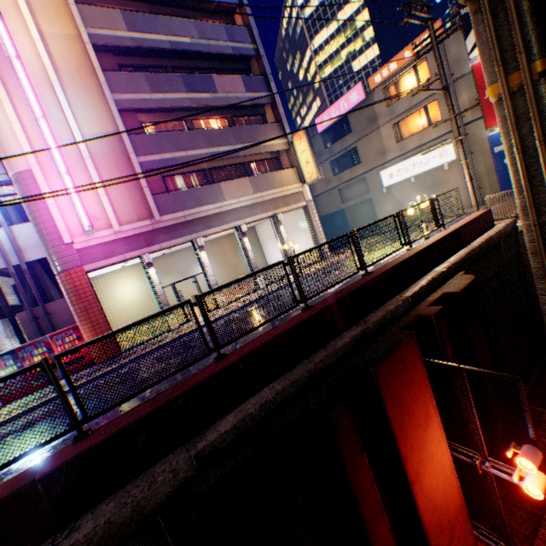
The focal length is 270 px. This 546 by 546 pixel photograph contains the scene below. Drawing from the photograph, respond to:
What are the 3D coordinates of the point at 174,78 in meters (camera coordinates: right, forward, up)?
(-5.48, 15.18, 10.84)

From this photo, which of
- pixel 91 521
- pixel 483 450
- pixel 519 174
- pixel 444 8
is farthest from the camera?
pixel 444 8

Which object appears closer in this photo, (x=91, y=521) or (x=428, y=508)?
(x=91, y=521)

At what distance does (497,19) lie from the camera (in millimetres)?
8320

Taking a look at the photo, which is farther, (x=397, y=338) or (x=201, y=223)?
(x=201, y=223)

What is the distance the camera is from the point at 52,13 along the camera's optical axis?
41.3 ft

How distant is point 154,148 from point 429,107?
2025 cm

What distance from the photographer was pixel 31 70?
39.4 ft

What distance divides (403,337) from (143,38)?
18.9m

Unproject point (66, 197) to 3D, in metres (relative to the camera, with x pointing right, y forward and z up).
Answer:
(-9.35, 12.34, 3.41)

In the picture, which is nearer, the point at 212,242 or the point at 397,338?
the point at 397,338

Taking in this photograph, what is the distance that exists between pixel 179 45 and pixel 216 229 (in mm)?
10564

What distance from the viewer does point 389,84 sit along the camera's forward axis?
22.1m

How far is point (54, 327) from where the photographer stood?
603 inches

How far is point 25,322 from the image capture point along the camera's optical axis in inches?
591

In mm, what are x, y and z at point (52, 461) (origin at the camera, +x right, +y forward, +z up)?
(-2941, 3641, -2520)

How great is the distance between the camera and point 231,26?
17.4 m

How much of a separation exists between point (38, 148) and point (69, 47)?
17.4 feet

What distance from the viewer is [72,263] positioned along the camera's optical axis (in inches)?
482

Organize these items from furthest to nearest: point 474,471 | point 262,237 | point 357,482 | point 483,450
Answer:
point 262,237 > point 474,471 > point 483,450 > point 357,482

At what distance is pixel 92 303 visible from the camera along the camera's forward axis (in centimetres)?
1253

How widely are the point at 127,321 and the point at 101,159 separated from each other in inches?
447

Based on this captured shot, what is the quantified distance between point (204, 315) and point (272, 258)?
20.8 metres
